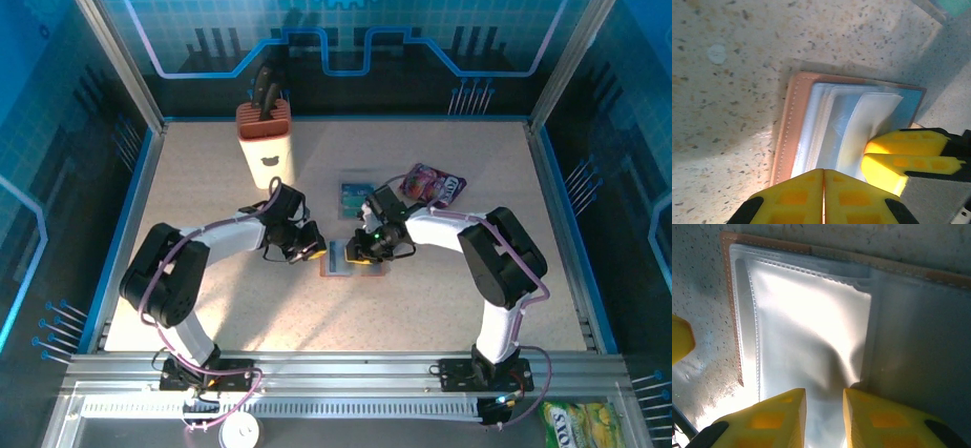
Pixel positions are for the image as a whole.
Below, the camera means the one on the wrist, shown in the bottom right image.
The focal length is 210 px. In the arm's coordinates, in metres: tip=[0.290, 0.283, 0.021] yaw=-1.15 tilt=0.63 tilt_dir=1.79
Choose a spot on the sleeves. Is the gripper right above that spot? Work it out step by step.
Sleeves: pixel (805, 329)
Going straight down, the gripper lands at: (832, 392)
Offset right in the picture ≈ -0.014 m
Offset up in the picture ≈ 0.028 m
Picture right, in the arm's axes = (cos(yaw), sin(yaw)) = (cos(-1.15), sin(-1.15)) = (0.408, -0.913)
Picture up, in the arm's axes = (-sin(yaw), cos(yaw)) = (0.913, 0.408)
Move = offset right × picture right + offset up × picture up = -0.014 × (0.408, -0.913) + 0.028 × (0.913, 0.408) = (0.020, 0.024) m
Goal = tip + move = (0.290, 0.283) + (0.020, 0.024) = (0.310, 0.307) m
Distance to move = √(0.020² + 0.024²) = 0.031 m
Lined up (within 0.02 m)? 0.031 ≥ 0.02, so no
